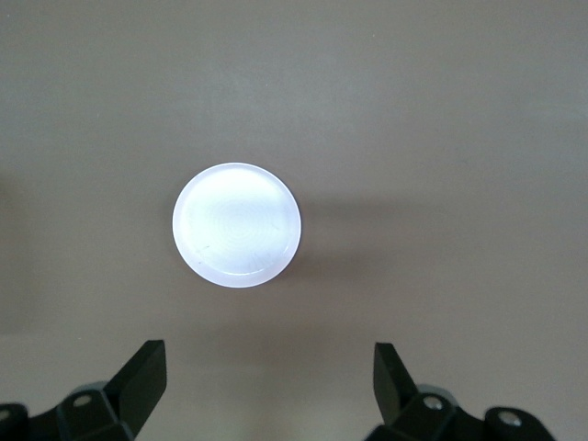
### I want to know how far the spot at (276, 352) is from the camera. Answer in a sentence.
I'd say 57 centimeters.

### How far into the scene is the spot at (250, 290), counting from the camera? Tell me briefly.
Estimated at 55 centimeters.

### Does the gap between the lens and the spot at (36, 79) exceed 93 centimeters? Return a boolean.
false

### please estimate depth for the spot at (508, 237)
Tell me briefly.
Somewhere near 54 centimeters.

### Can you tell if the spot at (258, 373) is more than 95 centimeters away from the camera? Return a boolean.
false

### Give me the depth of the spot at (224, 80). Tell me briefly.
Estimated at 49 centimeters.

### distance from camera to the spot at (132, 62)? Answer in a sentence.
It's about 49 centimeters away.

### What is the true 3D distance from the spot at (276, 352) to the spot at (132, 62)? Tell me briefly.
Around 48 centimeters, point to point.

